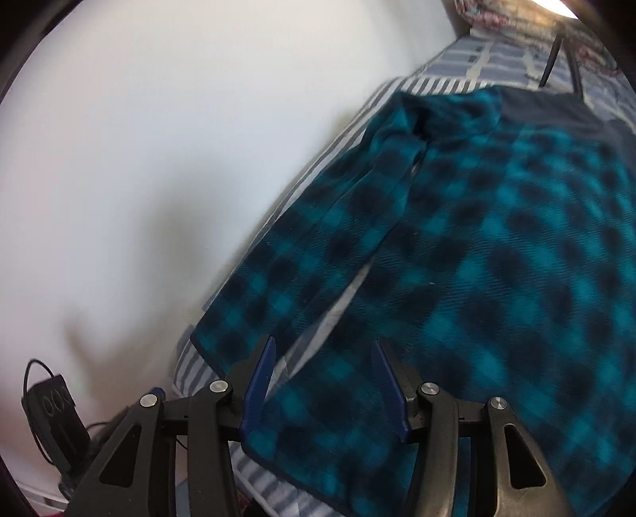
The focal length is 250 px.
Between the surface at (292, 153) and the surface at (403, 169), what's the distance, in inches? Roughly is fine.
8
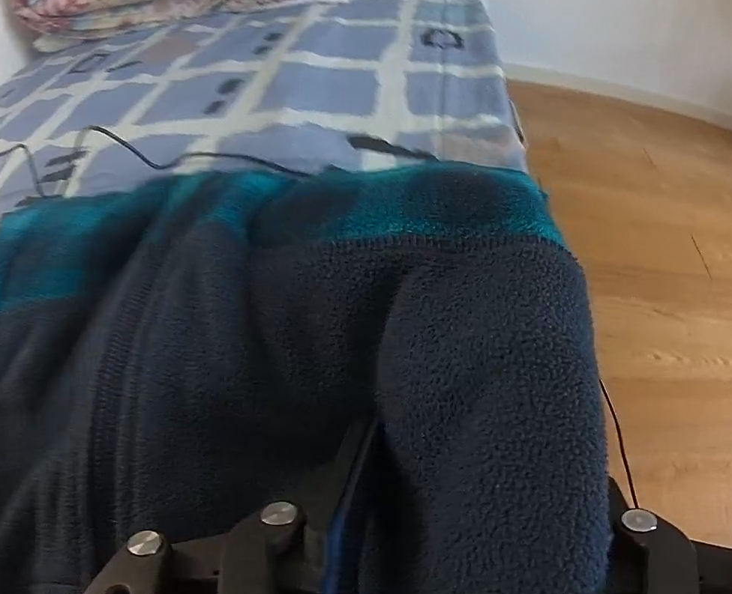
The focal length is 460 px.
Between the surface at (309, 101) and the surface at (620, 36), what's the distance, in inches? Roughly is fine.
44
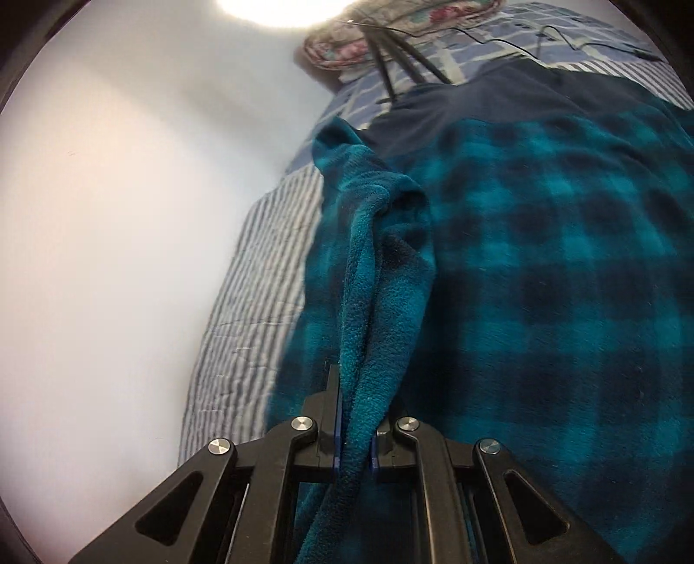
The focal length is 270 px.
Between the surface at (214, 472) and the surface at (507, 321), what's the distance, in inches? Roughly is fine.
5
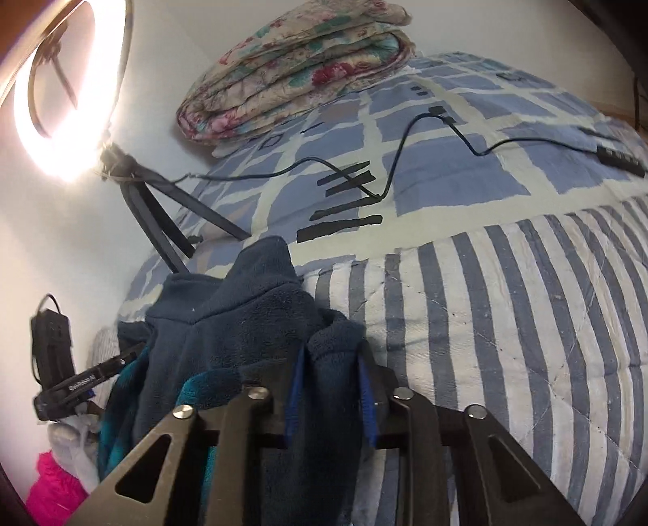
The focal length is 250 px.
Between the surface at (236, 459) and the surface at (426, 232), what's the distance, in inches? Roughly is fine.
6
